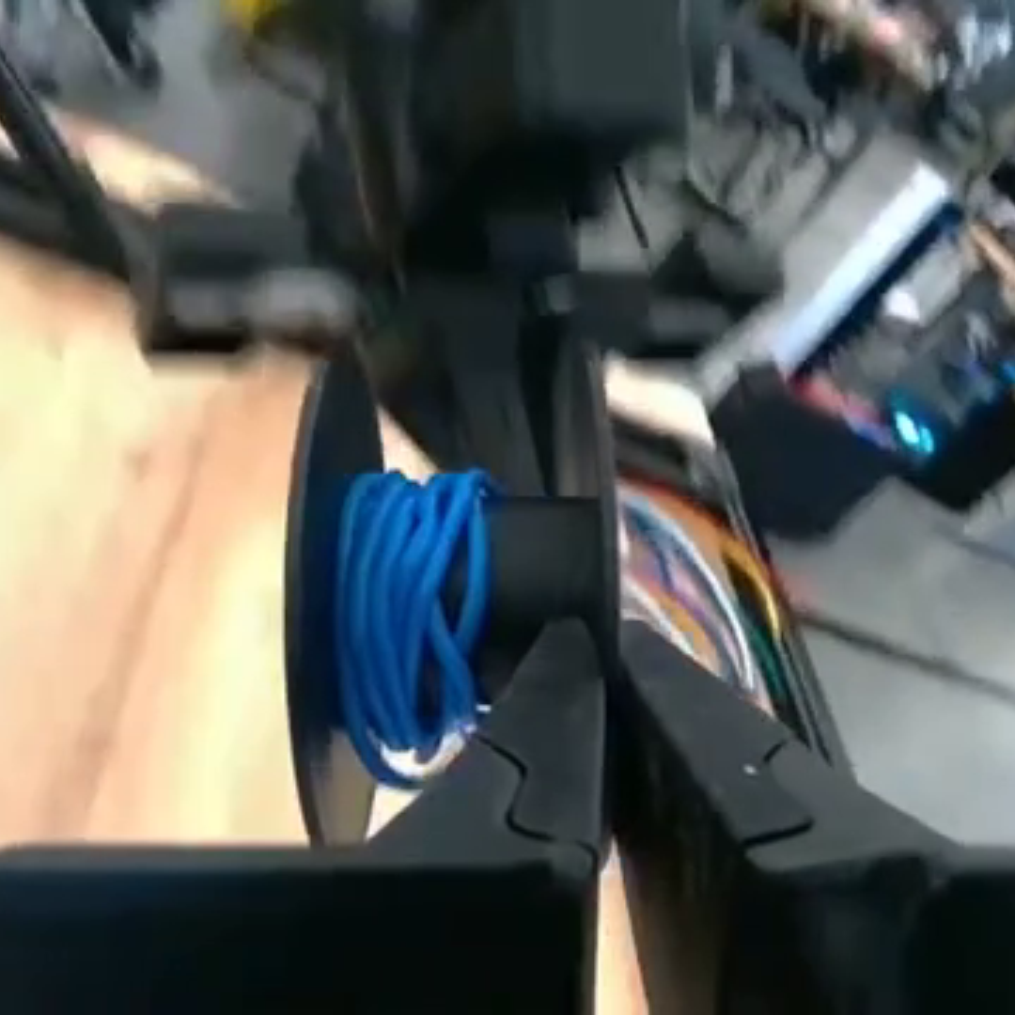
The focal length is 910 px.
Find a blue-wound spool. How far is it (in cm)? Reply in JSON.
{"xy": [415, 523], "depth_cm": 11.8}
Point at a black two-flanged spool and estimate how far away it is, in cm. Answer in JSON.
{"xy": [554, 537], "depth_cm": 11.8}
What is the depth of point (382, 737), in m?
0.117
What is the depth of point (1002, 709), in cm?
250.2
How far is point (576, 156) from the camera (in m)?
0.222
